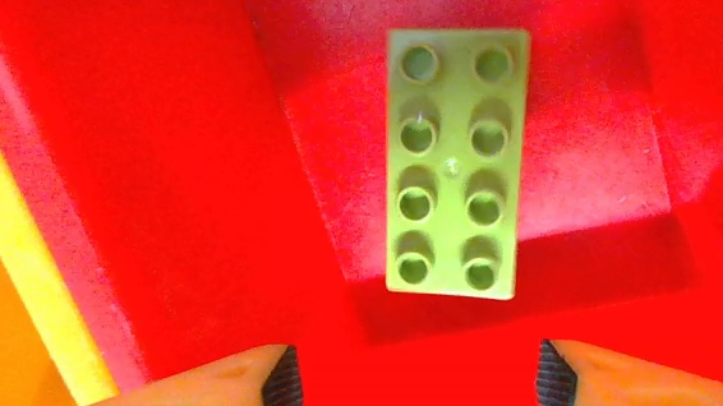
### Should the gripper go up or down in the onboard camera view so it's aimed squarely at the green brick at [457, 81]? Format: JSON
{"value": "up"}

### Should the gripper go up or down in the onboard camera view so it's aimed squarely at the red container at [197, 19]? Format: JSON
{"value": "up"}

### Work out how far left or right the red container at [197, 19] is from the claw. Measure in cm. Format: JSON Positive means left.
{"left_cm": 5.1}

